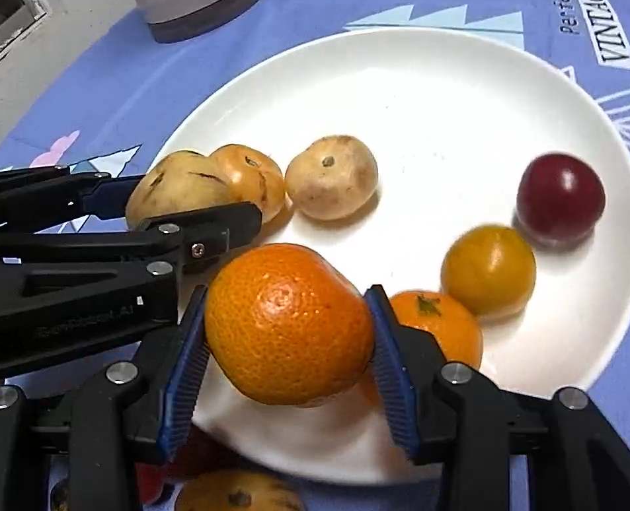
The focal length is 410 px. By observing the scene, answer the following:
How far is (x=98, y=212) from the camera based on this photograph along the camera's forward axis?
6.37 inches

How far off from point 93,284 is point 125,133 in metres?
0.289

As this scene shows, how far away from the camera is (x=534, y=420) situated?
0.070 m

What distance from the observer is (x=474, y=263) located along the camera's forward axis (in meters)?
0.139

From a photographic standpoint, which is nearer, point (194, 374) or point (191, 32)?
point (194, 374)

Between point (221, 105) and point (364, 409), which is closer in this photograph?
point (364, 409)

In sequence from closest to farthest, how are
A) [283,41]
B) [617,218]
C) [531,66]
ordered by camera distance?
[617,218] < [531,66] < [283,41]

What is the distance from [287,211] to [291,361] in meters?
0.133

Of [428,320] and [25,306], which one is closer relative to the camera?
[25,306]

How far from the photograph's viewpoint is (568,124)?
6.99 inches

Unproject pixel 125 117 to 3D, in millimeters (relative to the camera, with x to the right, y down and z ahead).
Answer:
(-181, -128, 341)

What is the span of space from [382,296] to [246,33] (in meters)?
0.359

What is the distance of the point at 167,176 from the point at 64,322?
84mm

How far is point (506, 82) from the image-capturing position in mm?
206

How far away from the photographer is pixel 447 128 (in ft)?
0.719

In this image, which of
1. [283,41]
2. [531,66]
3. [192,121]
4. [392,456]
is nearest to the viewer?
[392,456]

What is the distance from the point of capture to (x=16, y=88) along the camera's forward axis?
39.01 inches

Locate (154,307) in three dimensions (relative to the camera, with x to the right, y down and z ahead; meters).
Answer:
(-0.041, 0.014, 0.100)

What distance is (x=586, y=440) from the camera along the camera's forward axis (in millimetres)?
58

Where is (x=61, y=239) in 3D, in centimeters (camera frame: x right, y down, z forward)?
(-7.5, -0.3, 10.4)

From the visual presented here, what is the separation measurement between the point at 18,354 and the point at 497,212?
7.79 inches

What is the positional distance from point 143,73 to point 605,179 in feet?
1.431

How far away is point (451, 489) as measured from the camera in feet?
0.175
